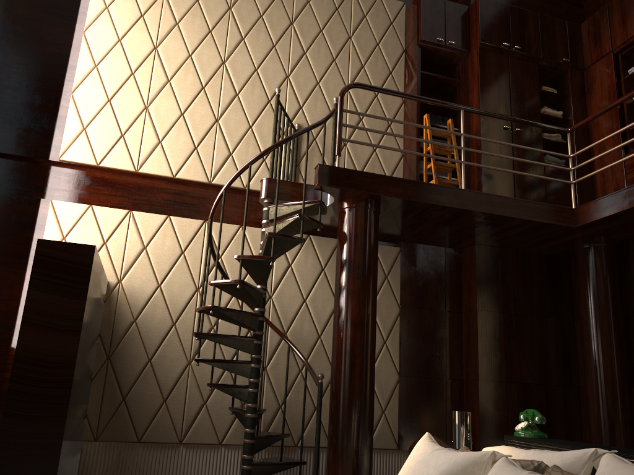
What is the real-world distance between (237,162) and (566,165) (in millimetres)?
3302

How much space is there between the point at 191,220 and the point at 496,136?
9.62ft

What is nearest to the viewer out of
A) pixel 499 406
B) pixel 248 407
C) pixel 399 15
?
pixel 248 407

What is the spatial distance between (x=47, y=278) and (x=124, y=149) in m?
1.81

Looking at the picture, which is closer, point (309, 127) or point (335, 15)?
point (309, 127)

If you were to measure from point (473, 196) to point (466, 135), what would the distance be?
53 cm

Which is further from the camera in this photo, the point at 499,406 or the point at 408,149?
the point at 408,149

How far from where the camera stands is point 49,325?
117 inches

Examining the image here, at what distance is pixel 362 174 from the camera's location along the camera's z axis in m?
3.97

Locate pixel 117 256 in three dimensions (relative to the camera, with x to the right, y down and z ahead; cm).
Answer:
(-158, 15, 433)

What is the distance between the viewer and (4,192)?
169 inches

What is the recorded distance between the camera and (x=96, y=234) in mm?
4324

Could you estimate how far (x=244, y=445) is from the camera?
3.73 metres

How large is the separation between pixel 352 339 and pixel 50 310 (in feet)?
6.19

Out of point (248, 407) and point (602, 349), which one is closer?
point (248, 407)

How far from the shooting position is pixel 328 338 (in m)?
4.69

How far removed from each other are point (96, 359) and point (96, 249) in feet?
4.27

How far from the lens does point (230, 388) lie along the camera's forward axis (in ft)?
13.0

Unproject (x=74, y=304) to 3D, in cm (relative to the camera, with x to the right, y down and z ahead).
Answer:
(-134, 37, 303)

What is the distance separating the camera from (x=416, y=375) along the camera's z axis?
4831 mm

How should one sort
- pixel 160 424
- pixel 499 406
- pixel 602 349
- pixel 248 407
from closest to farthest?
1. pixel 248 407
2. pixel 160 424
3. pixel 602 349
4. pixel 499 406

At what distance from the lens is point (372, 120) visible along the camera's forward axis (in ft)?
17.5

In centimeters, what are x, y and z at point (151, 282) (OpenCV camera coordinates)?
(-131, 36, 436)
